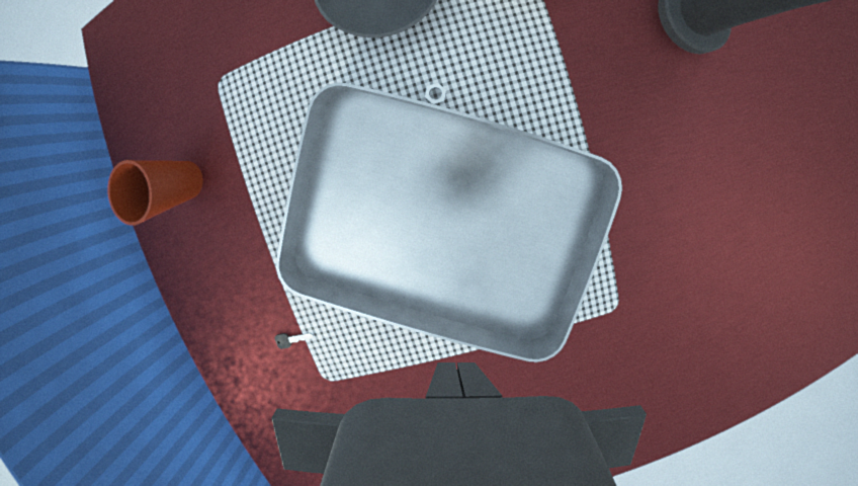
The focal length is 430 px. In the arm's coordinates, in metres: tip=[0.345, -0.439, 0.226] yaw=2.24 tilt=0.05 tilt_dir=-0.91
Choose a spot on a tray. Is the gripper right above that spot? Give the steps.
Tray: at (443, 222)
Going straight down, the gripper lands at: (458, 223)
Error right in the picture ≈ -0.016 m
Error up in the picture ≈ 0.001 m
Picture right, in the arm's axes = (cos(yaw), sin(yaw)) = (cos(2.24), sin(2.24)) = (-0.620, 0.784)
Picture up, in the arm's axes = (-sin(yaw), cos(yaw)) = (-0.784, -0.620)
Move = error right * picture right + error up * picture up = -0.016 * (-0.620, 0.784) + 0.001 * (-0.784, -0.620) = (0.009, -0.013) m
Goal = tip + move = (0.345, -0.439) + (0.009, -0.013) = (0.354, -0.452) m
Length of the move = sqrt(0.009^2 + (-0.013)^2) = 0.016 m
Lined up (within 0.02 m)? 0.016 < 0.02, so yes
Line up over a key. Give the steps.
Key: at (289, 339)
Going straight down, the gripper lands at: (458, 223)
Error right in the picture ≈ -0.201 m
Error up in the picture ≈ -0.144 m
Picture right, in the arm's axes = (cos(yaw), sin(yaw)) = (cos(2.24), sin(2.24)) = (-0.620, 0.784)
Picture up, in the arm's axes = (-sin(yaw), cos(yaw)) = (-0.784, -0.620)
Move = error right * picture right + error up * picture up = -0.201 * (-0.620, 0.784) + (-0.144) * (-0.784, -0.620) = (0.238, -0.068) m
Goal = tip + move = (0.345, -0.439) + (0.238, -0.068) = (0.583, -0.507) m
Length of the move = sqrt(0.238^2 + (-0.068)^2) = 0.248 m
Lined up already (within 0.02 m)? 0.248 >= 0.02, so no
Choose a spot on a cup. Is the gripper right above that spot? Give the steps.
Cup: at (162, 183)
Going straight down, the gripper lands at: (458, 223)
Error right in the picture ≈ -0.294 m
Error up in the picture ≈ 0.058 m
Picture right, in the arm's axes = (cos(yaw), sin(yaw)) = (cos(2.24), sin(2.24)) = (-0.620, 0.784)
Picture up, in the arm's axes = (-sin(yaw), cos(yaw)) = (-0.784, -0.620)
Move = error right * picture right + error up * picture up = -0.294 * (-0.620, 0.784) + 0.058 * (-0.784, -0.620) = (0.137, -0.266) m
Goal = tip + move = (0.345, -0.439) + (0.137, -0.266) = (0.482, -0.705) m
Length of the move = sqrt(0.137^2 + (-0.266)^2) = 0.299 m
Lined up (within 0.02 m)? 0.299 >= 0.02, so no
